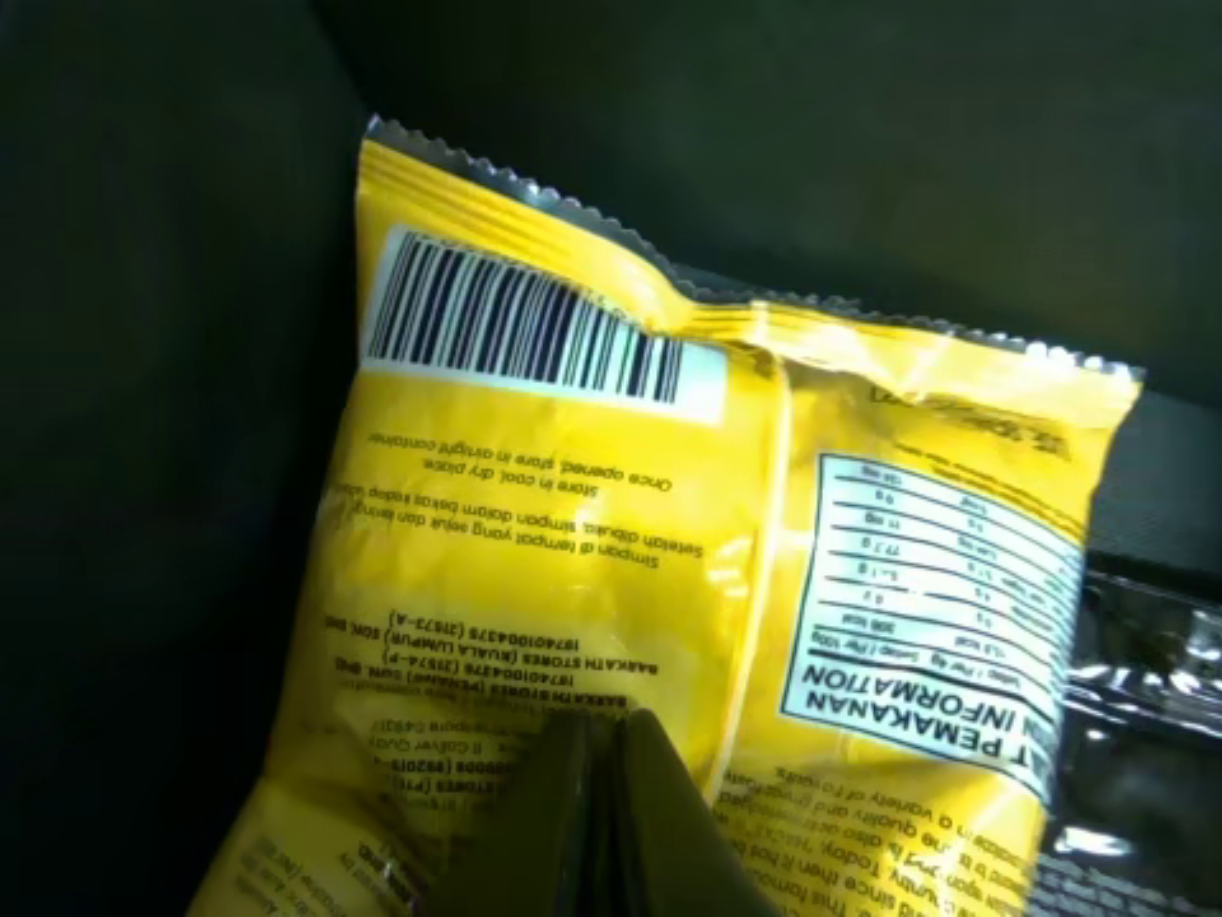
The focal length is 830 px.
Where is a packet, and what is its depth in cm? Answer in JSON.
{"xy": [706, 508], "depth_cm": 8.8}
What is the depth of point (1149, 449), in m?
0.126
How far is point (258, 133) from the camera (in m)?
0.084
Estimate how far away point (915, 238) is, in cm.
9.8
